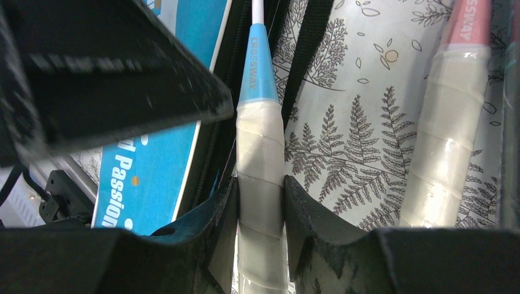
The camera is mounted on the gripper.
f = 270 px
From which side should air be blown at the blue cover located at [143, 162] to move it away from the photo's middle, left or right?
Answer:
right
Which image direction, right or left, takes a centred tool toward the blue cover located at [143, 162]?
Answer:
left
